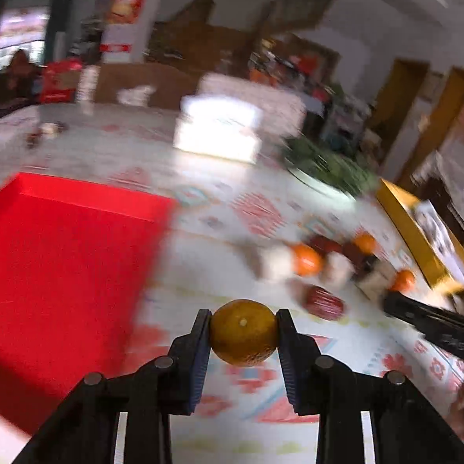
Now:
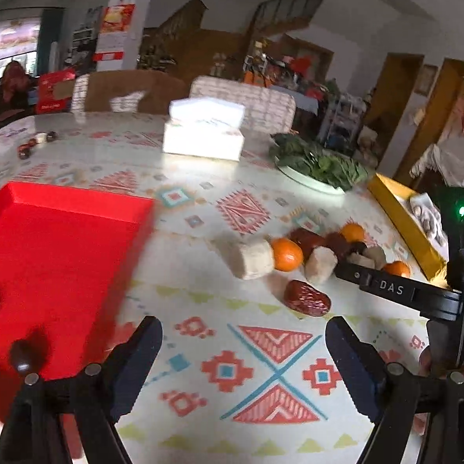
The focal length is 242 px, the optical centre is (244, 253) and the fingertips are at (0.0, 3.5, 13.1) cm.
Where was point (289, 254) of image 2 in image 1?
[308, 260]
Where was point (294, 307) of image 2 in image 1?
[313, 311]
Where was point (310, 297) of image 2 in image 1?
[328, 303]
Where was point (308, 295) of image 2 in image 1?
[326, 301]
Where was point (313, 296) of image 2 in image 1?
[331, 302]
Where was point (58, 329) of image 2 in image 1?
[76, 329]
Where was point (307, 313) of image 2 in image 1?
[325, 318]
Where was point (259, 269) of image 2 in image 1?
[279, 274]
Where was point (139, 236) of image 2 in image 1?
[158, 235]
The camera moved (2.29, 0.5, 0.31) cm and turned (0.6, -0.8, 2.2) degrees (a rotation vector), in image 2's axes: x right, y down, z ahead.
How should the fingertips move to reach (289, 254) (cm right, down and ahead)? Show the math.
In image 1: (308, 260)
Lens distortion: small
With the camera's turn undone = (308, 260) rotated by (-0.6, 0.8, -2.2) degrees = (312, 260)
Disparity in x = 312 − 289 = 23 px
Pixels from centre = 312 − 244 = 68 px
Depth = (focal length × move right − pixels from centre × move ahead) / disparity = (242 × 2.29 − 68 × 0.31) / 23 = (554.18 − 21.08) / 23 = 533.1 / 23 = 23.2 cm
Right of the camera = (x − centre x) × depth / focal length = (289 − 244) × 23.2 / 242 = 4.3 cm
Down from the camera = (y − centre y) × depth / focal length = (254 − 253) × 23.2 / 242 = 0.1 cm
From the fingertips = (right, down, depth) − fingertips = (4.3, 0.1, 23.2) − (0.0, 3.5, 13.1) = (4.3, -3.4, 10.1) cm
Is that point where the fingertips would close? no
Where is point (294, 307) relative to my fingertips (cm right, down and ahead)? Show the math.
In image 1: (313, 311)
Lens distortion: too large to triangulate
Depth by eye ≈ 20.6 cm
Right of the camera ≈ 4.4 cm
Down from the camera ≈ 4.7 cm
From the fingertips = (right, down, depth) − fingertips = (4.4, 4.7, 20.6) − (0.0, 3.5, 13.1) = (4.4, 1.2, 7.5) cm
Is that point where the fingertips would close? no
